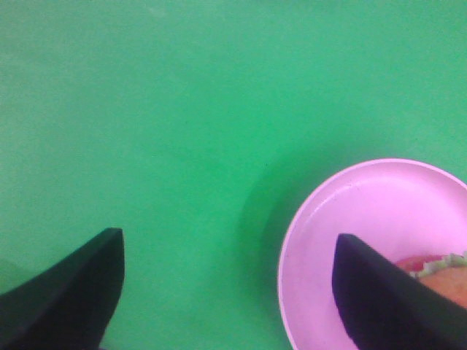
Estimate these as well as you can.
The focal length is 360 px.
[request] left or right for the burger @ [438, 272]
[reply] right
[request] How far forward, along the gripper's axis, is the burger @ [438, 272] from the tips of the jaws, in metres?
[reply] 0.111 m
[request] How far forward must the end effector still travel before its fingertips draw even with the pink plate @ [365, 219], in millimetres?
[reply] 175 mm
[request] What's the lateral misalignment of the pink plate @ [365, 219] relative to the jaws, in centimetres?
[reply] 11.8 cm right
